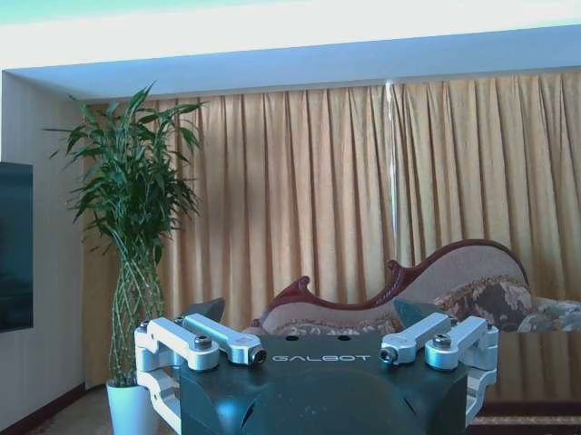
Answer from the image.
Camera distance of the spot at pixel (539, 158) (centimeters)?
276.6 cm.
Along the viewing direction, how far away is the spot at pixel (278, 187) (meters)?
2.863 m.
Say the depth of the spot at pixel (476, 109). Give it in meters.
2.833 m.
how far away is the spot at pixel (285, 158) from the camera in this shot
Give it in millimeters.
2869 mm.
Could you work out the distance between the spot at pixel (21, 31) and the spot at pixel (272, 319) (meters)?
2.363 m.
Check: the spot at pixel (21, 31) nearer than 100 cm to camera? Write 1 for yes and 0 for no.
0
